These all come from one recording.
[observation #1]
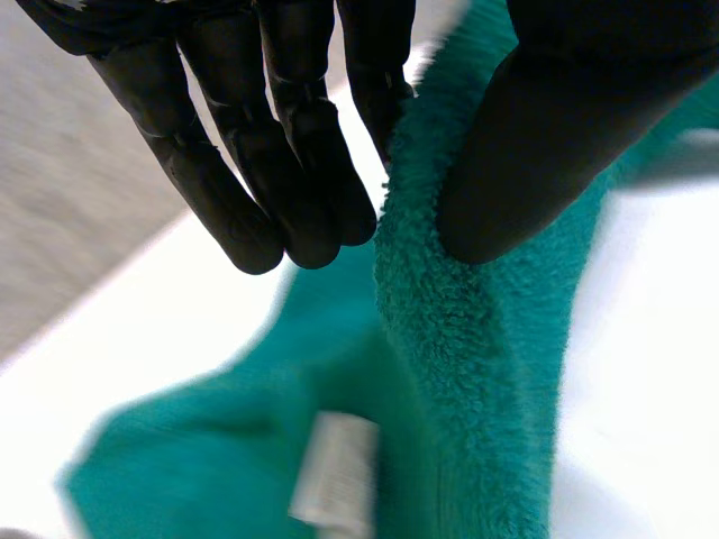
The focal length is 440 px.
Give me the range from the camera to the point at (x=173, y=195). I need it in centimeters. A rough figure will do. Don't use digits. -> Sixty centimetres.
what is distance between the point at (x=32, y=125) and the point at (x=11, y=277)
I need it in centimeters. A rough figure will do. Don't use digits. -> Seventeen centimetres.
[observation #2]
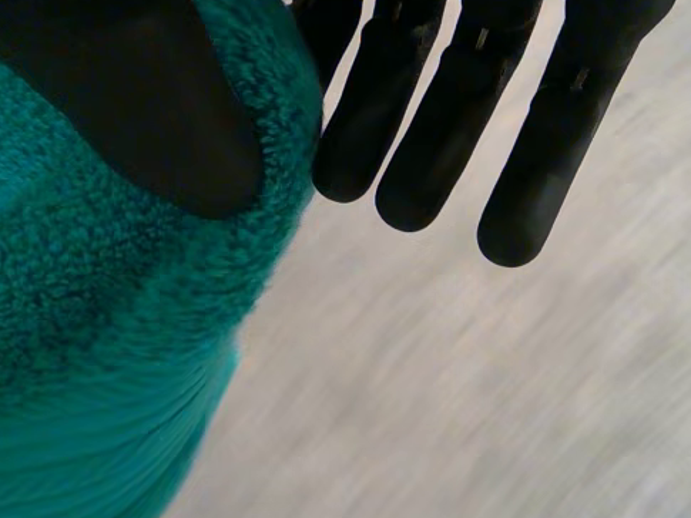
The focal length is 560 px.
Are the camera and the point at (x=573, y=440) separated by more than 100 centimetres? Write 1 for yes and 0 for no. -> 0
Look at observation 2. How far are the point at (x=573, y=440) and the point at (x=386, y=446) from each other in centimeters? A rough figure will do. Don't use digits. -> Eighteen centimetres.
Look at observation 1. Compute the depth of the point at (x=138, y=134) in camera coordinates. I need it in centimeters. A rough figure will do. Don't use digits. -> Fifty-six centimetres.
